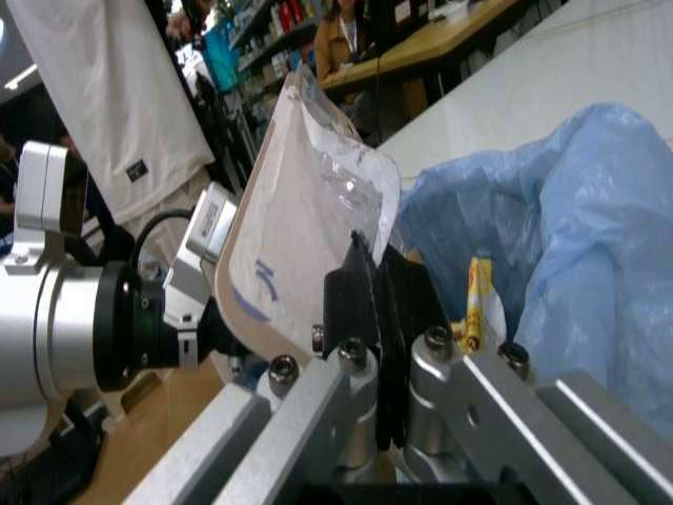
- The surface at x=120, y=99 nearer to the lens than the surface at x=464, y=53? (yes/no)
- yes
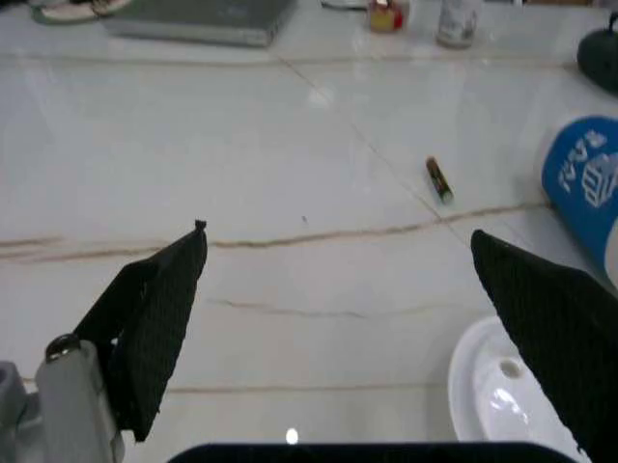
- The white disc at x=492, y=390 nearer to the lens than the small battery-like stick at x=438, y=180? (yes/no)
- yes
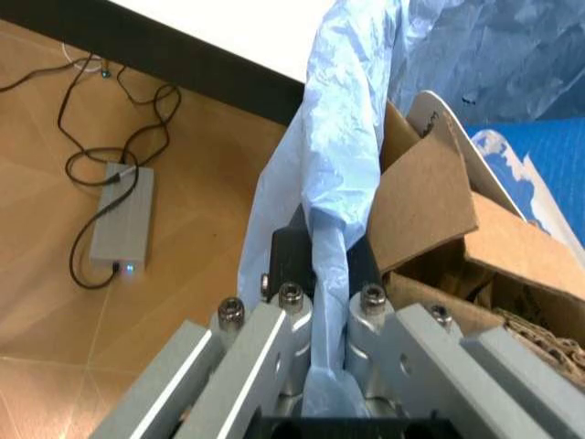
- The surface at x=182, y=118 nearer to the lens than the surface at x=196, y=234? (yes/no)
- no
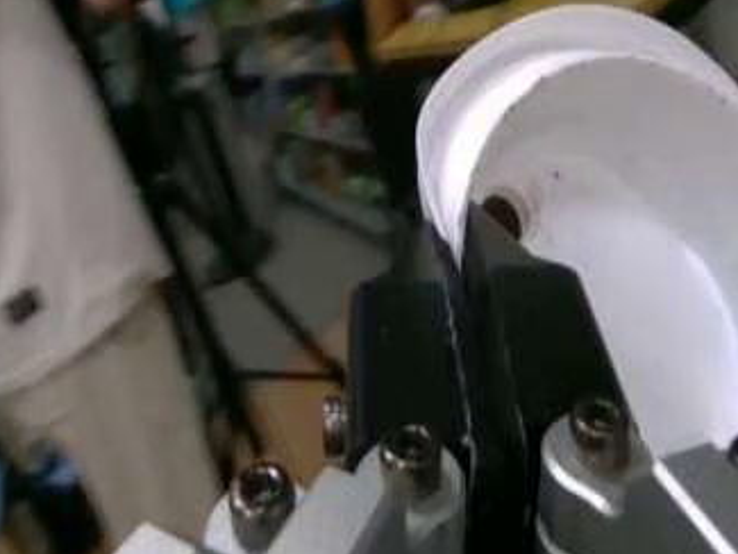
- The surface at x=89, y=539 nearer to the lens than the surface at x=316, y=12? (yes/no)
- yes
